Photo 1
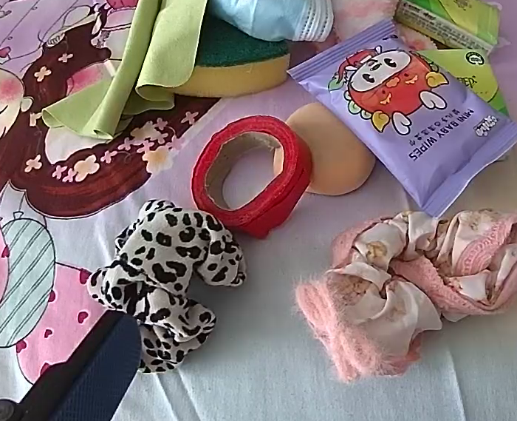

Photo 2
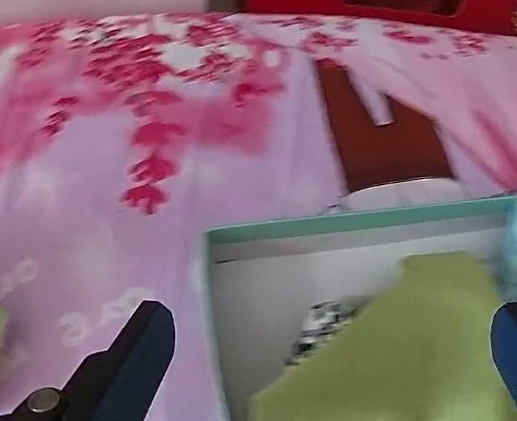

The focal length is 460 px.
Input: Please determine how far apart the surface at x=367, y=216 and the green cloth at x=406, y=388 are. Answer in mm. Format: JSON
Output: {"estimate_mm": 89}
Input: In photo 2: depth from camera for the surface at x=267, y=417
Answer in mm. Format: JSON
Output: {"estimate_mm": 127}
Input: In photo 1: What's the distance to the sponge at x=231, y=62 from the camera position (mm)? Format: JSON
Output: {"estimate_mm": 227}
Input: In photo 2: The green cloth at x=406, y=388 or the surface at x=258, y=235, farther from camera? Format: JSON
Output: {"estimate": "surface at x=258, y=235"}
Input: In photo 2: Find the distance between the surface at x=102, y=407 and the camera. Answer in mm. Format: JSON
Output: {"estimate_mm": 73}
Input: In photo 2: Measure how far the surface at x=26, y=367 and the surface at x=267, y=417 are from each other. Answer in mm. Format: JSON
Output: {"estimate_mm": 118}
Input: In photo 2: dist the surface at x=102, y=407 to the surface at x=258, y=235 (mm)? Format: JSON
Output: {"estimate_mm": 135}
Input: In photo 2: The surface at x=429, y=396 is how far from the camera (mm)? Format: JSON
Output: {"estimate_mm": 148}
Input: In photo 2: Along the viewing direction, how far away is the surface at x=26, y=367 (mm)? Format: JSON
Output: {"estimate_mm": 176}
